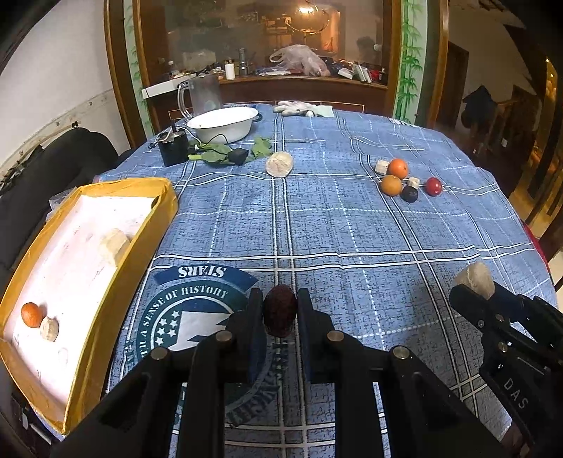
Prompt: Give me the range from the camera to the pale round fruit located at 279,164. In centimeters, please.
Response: 29.9

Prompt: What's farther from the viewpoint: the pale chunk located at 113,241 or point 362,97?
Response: point 362,97

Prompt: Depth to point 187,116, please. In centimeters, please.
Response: 48.2

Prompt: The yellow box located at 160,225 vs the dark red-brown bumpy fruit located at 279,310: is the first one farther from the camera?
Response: Yes

